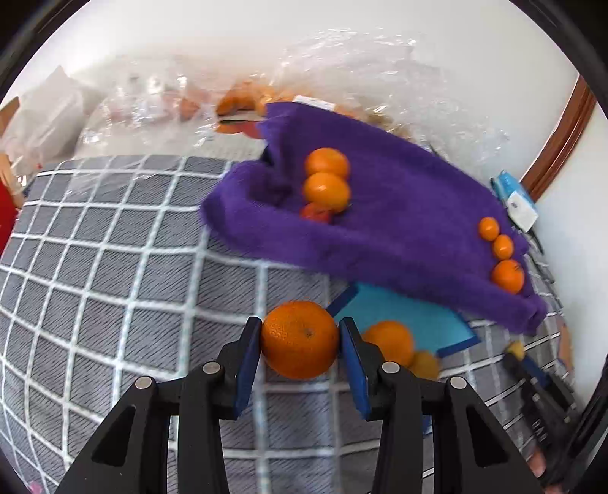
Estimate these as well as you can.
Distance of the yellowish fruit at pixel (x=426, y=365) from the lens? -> About 11.6 cm.
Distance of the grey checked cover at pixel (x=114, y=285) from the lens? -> About 11.6 cm.
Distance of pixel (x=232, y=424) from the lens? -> About 9.5 cm.
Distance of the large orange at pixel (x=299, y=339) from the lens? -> About 10.0 cm.
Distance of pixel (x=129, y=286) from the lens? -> About 11.9 cm.
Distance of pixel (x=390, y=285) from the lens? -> About 15.4 cm.
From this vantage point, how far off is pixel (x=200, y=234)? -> About 14.5 cm.
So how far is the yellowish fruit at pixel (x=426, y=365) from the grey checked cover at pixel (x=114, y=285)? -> About 20.2 cm.
